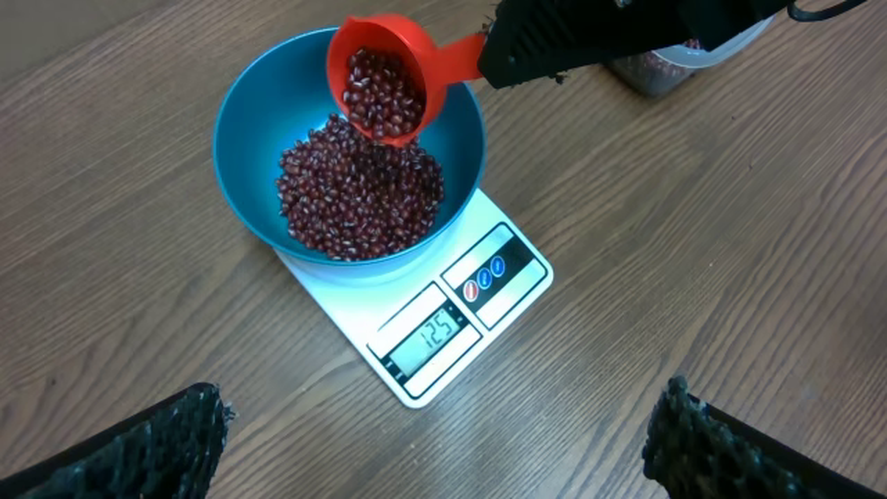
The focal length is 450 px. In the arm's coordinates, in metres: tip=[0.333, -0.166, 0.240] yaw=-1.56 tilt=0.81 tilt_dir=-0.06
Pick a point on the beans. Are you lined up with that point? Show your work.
Beans: pixel (352, 208)
Where the gripper would land if lowered vertically: (419, 412)
Gap right in the image ≈ -0.051 m
Gap up in the image ≈ 0.132 m
Image right, in the arm's axes = (cos(yaw), sin(yaw)) = (cos(-1.56), sin(-1.56)) = (0.011, -1.000)
Image up, in the arm's axes = (-sin(yaw), cos(yaw)) = (1.000, 0.011)
Move = gap right × image right + gap up × image up = -0.051 × (0.011, -1.000) + 0.132 × (1.000, 0.011) = (0.131, 0.052) m
Goal = tip + move = (0.333, -0.166) + (0.131, 0.052) = (0.464, -0.114) m
Distance to move = √(0.131² + 0.052²) = 0.141 m
Lined up (within 0.02 m)? 0.141 ≥ 0.02, so no
